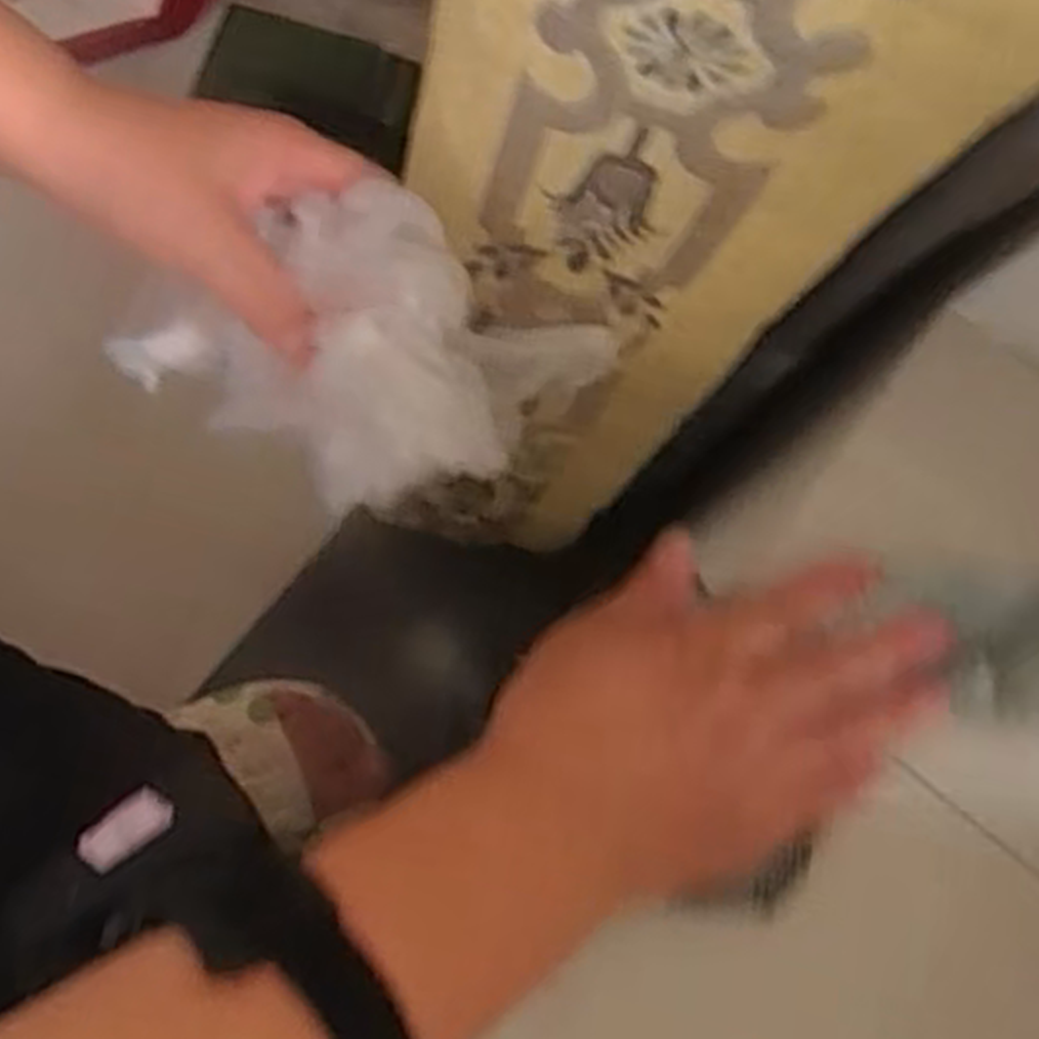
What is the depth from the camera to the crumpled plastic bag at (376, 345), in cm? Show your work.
Opposite edges: (109, 358), (615, 339)
Real span across the line of sight: about 16.4 cm
Span in pixels = sqrt((615 - 109)^2 + (358 - 339)^2) = 506 px
Focal length: about 1220 px
Depth = focal length * real span / span in pixels = 1220 * 16.4 / 506 = 39.5 cm
